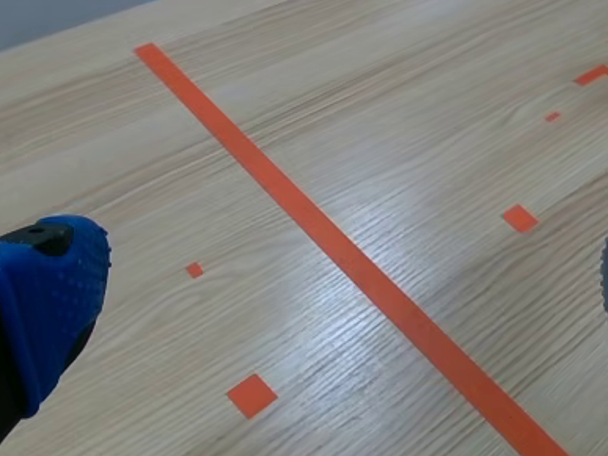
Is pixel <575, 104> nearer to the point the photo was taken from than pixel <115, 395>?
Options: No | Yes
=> No
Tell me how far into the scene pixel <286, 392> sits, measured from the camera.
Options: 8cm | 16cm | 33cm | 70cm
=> 33cm
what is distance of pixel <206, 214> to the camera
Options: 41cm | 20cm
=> 41cm
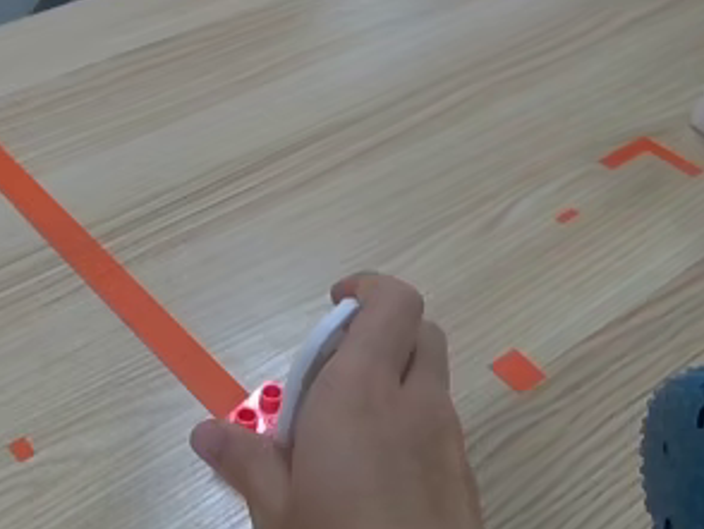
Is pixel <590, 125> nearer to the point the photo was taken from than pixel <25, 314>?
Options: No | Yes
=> No
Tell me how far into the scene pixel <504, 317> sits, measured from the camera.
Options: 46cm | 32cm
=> 46cm
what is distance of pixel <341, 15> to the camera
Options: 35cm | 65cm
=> 65cm
